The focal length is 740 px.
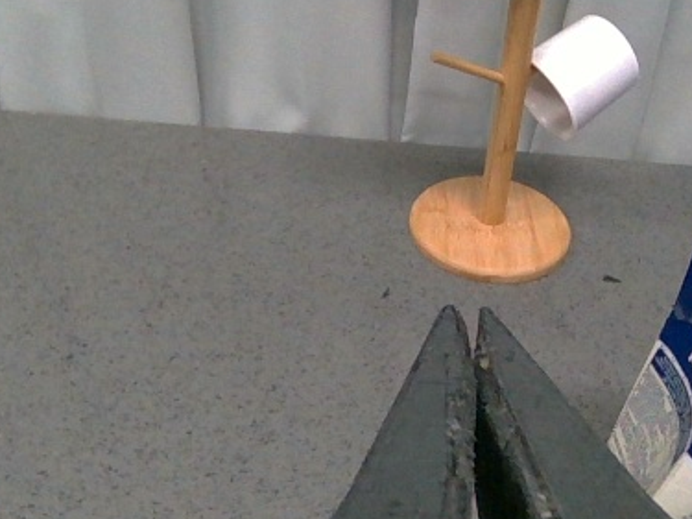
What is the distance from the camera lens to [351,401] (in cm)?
45.6

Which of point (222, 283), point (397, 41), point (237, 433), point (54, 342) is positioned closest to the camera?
point (237, 433)

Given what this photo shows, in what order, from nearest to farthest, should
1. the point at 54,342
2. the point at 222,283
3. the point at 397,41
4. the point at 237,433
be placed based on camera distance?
1. the point at 237,433
2. the point at 54,342
3. the point at 222,283
4. the point at 397,41

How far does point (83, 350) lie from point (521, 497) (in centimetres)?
45.5

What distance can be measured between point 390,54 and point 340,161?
0.353ft

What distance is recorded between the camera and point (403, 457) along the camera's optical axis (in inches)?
2.85

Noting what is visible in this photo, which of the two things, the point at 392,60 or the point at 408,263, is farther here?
the point at 392,60

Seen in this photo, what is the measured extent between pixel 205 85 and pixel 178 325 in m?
0.293

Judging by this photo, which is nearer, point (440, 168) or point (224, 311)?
point (224, 311)

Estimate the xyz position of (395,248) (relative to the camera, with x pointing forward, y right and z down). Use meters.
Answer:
(0.576, 0.039, -0.009)

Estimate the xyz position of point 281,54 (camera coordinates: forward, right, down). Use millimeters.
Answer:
(670, -59, -188)

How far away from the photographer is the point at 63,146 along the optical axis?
68.1 centimetres

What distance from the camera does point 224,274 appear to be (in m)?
0.547

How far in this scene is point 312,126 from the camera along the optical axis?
0.710 meters

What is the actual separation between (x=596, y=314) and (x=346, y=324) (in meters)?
0.180

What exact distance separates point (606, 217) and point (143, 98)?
1.456ft

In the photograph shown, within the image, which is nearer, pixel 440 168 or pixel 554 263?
pixel 554 263

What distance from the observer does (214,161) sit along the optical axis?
669 millimetres

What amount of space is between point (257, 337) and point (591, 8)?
386mm

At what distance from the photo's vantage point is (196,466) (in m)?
0.419

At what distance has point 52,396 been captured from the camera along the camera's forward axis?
45.4cm

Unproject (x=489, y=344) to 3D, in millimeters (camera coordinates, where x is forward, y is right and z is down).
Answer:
(91, 18, 10)

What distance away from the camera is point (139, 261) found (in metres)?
0.556
